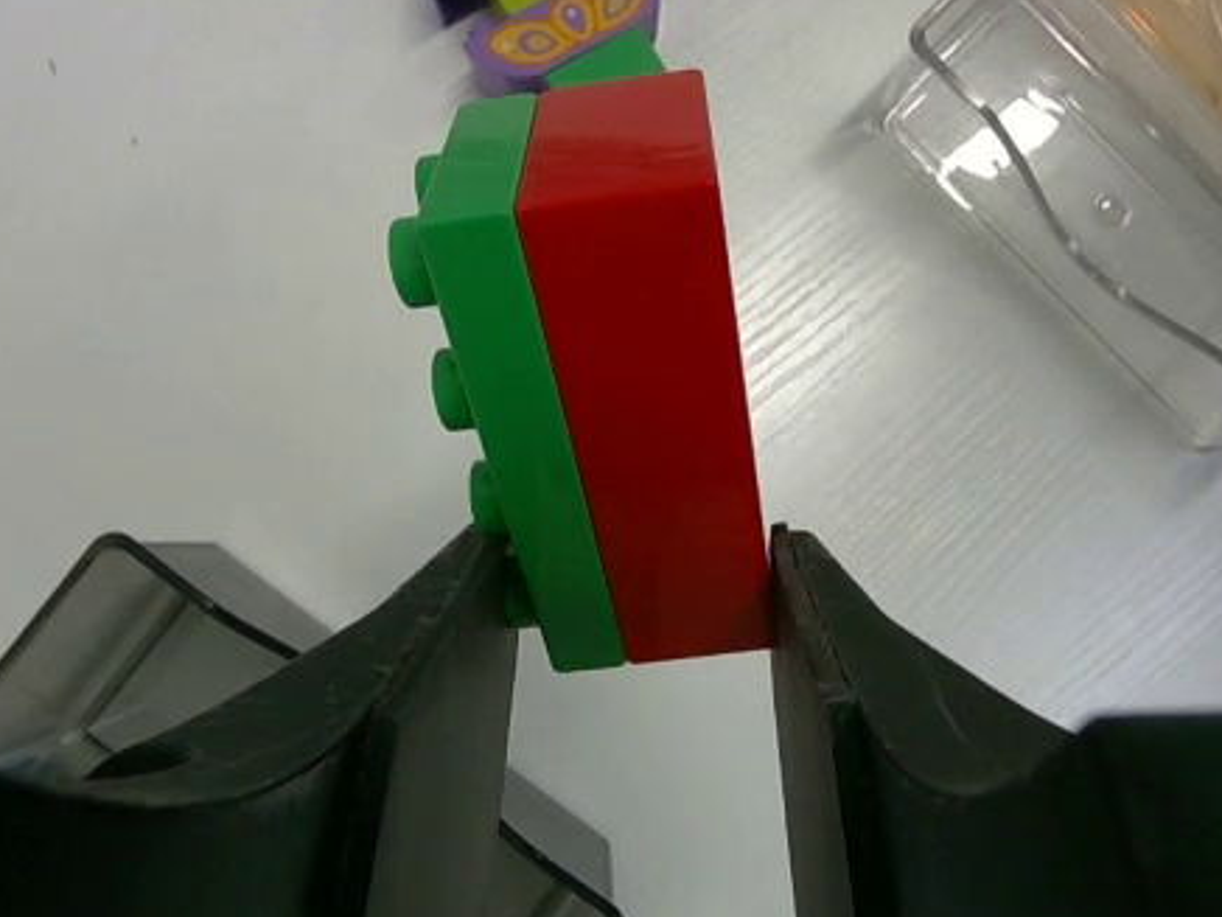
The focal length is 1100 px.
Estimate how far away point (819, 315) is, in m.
0.34
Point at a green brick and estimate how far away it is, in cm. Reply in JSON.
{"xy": [455, 250], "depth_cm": 10.4}
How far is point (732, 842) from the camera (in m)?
0.33
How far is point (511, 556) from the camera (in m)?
0.13
